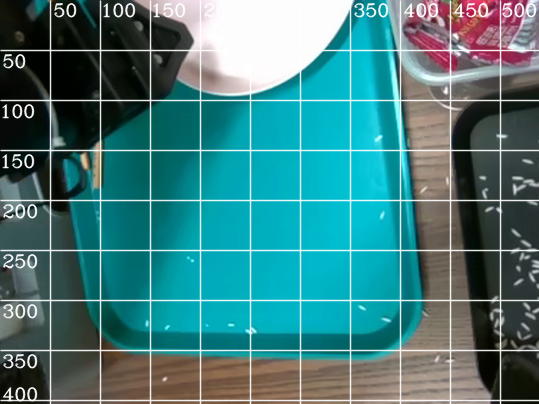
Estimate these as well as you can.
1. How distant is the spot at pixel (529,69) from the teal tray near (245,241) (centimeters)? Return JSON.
{"answer_cm": 23.8}
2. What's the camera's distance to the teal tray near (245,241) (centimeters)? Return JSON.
{"answer_cm": 37.4}
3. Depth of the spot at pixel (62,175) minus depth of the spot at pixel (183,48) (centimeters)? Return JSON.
{"answer_cm": 14.8}
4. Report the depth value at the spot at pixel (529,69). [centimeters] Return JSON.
{"answer_cm": 19.3}
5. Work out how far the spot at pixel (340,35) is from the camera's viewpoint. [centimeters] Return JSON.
{"answer_cm": 32.6}
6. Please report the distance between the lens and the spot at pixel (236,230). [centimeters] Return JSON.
{"answer_cm": 37.6}
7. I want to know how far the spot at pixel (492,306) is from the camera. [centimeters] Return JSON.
{"answer_cm": 30.5}
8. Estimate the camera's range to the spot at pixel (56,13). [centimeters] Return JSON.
{"answer_cm": 23.0}
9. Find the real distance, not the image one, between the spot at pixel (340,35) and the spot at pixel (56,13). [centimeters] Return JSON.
{"answer_cm": 18.4}
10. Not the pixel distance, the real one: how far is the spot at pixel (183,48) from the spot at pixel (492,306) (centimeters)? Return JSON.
{"answer_cm": 26.0}
